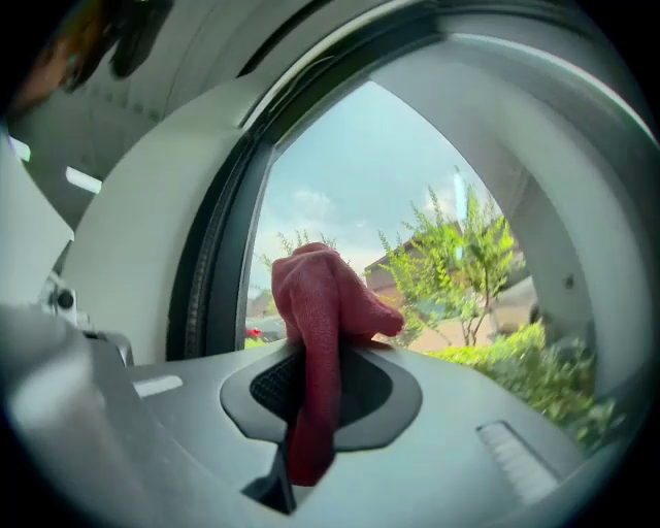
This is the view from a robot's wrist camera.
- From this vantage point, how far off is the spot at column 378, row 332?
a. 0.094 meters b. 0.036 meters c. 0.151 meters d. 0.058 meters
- a. 0.094 meters
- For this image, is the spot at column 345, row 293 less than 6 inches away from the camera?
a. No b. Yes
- b. Yes
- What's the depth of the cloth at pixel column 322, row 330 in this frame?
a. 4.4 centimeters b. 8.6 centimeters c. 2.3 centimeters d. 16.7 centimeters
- b. 8.6 centimeters
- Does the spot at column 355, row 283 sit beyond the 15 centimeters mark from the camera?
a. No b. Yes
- a. No
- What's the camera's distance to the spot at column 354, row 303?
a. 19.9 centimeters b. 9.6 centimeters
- b. 9.6 centimeters
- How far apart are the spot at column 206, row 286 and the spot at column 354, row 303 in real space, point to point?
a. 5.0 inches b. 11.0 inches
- b. 11.0 inches
